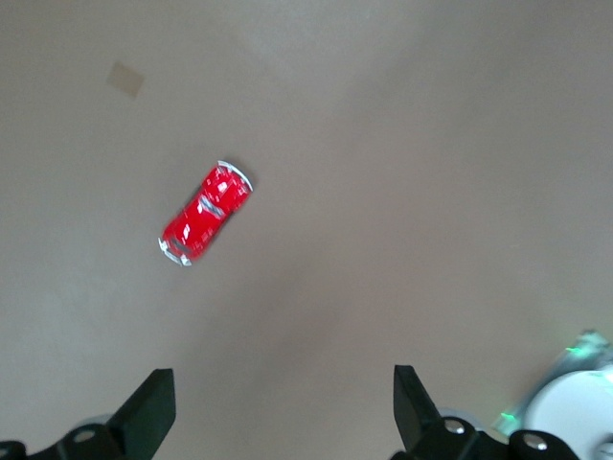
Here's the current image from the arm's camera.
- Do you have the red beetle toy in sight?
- yes
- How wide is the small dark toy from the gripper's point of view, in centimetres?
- no small dark toy in view
